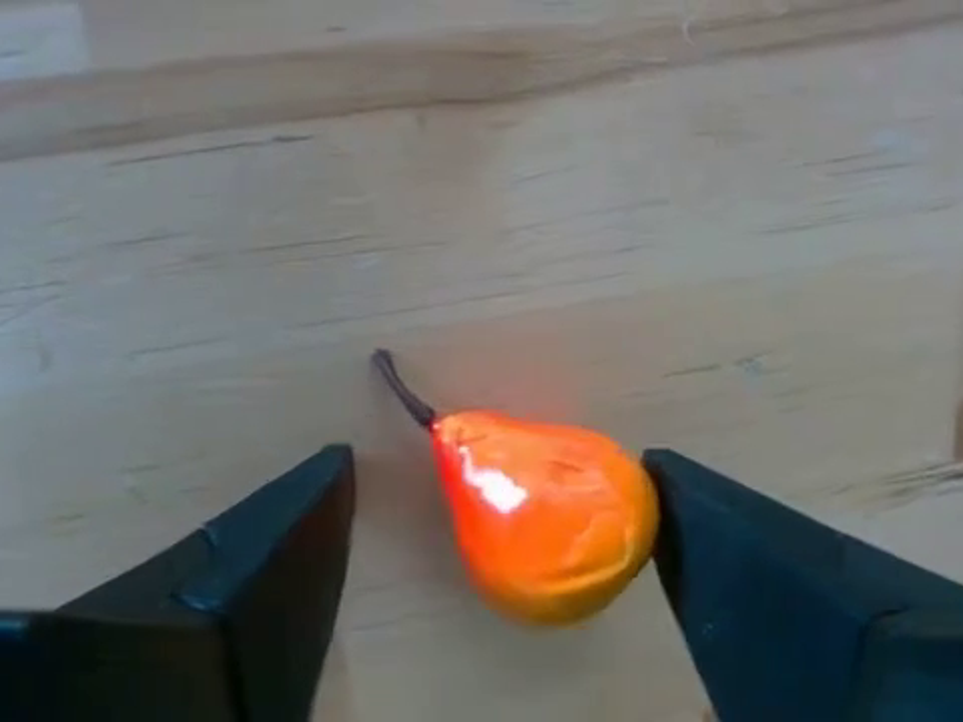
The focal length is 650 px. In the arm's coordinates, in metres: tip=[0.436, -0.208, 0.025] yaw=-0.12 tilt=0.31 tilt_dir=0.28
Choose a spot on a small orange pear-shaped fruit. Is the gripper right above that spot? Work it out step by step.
Small orange pear-shaped fruit: at (550, 520)
Spot straight below the gripper: (493, 479)
Offset right in the image ≈ 0.001 m
Offset up in the image ≈ 0.003 m
Image right, in the arm's axes = (cos(yaw), sin(yaw)) = (cos(-0.12), sin(-0.12)) = (0.993, -0.120)
Image up, in the arm's axes = (-sin(yaw), cos(yaw)) = (0.120, 0.993)
Move = offset right × image right + offset up × image up = 0.001 × (0.993, -0.120) + 0.003 × (0.120, 0.993) = (0.001, 0.003) m
Goal = tip + move = (0.436, -0.208) + (0.001, 0.003) = (0.437, -0.205) m
Length of the move = √(0.001² + 0.003²) = 0.003 m
Lined up (within 0.02 m)? 0.003 < 0.02, so yes
